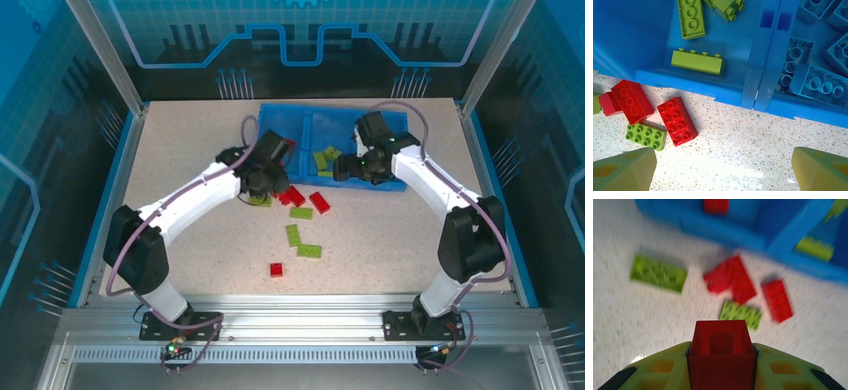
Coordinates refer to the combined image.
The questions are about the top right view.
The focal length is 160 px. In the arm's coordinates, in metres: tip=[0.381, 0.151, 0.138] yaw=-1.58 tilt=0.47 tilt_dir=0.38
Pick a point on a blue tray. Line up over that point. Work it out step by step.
Blue tray: at (712, 86)
Going straight down, the gripper lands at: (740, 119)
Gap right in the picture ≈ -0.024 m
Gap up in the picture ≈ 0.044 m
Picture right, in the arm's axes = (cos(yaw), sin(yaw)) = (cos(-1.58), sin(-1.58)) = (-0.009, -1.000)
Picture up, in the arm's axes = (-sin(yaw), cos(yaw)) = (1.000, -0.009)
Move = gap right · picture right + gap up · picture up = -0.024 · (-0.009, -1.000) + 0.044 · (1.000, -0.009) = (0.044, 0.024) m
Goal = tip + move = (0.381, 0.151) + (0.044, 0.024) = (0.425, 0.175) m
Distance to move = √(0.044² + 0.024²) = 0.050 m
Lined up to begin with (within 0.02 m)? 0.050 ≥ 0.02, so no
